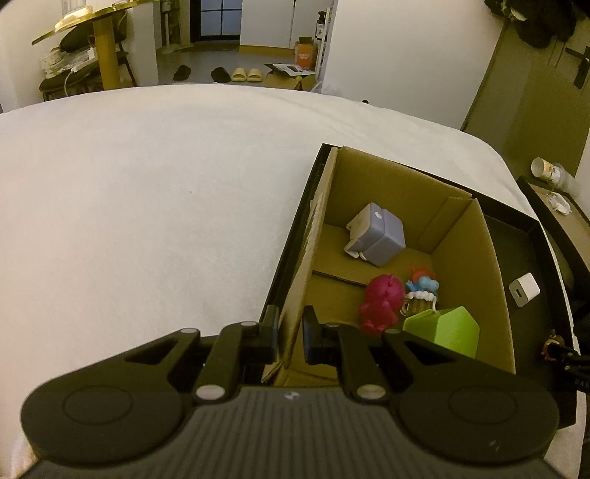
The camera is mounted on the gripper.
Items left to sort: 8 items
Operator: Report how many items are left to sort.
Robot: 8 items
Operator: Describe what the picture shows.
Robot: A two-fingered gripper is positioned at an open cardboard box holding small colourful objects, set in a black tray on a large white surface in a room.
Operator: What is the distance between the camera and the cardboard box near (476, 265)? Report lengths in meters.
Robot: Seen from the camera, the cardboard box near (476, 265) lies at a depth of 0.207 m.
Operator: Tell me how far into the scene the spot at pixel (425, 308) sits, measured from the camera. Report lengths in meters.
Robot: The camera is separated from the spot at pixel (425, 308) by 0.226 m.
Operator: How far from the camera would you say the spot at pixel (194, 345) is? Report lengths in meters.
Robot: In this image, the depth of the spot at pixel (194, 345) is roughly 0.082 m.
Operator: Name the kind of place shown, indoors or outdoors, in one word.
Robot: Indoors
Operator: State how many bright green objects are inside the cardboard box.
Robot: There is one bright green object in the box.
